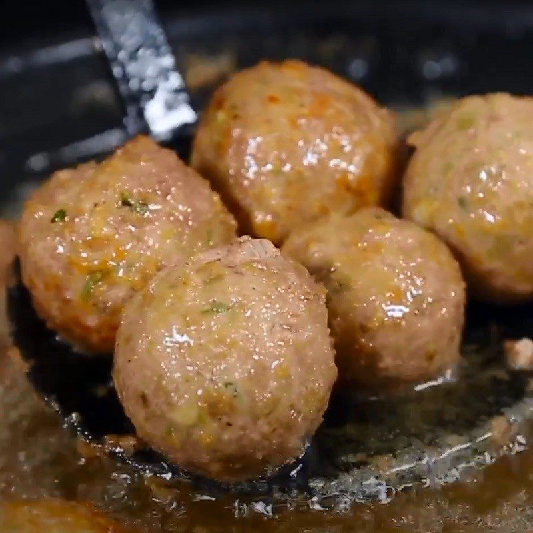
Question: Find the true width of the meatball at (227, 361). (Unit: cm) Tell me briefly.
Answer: Roughly 4.1 cm.

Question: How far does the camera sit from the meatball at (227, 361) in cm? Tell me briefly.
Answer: Depth: 18.2 cm.

